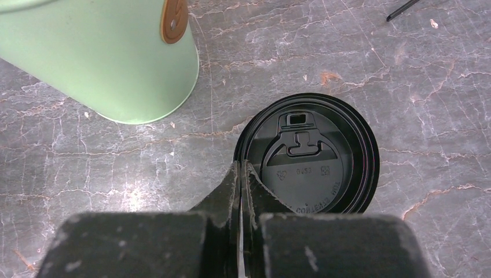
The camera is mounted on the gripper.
1. Would lining up on the round black plastic lid near 307,144 mean heading right?
A) No
B) Yes
B)
2. How far away does the round black plastic lid near 307,144 sit from the point where this was shot?
A) 0.165 m
B) 0.081 m
A)
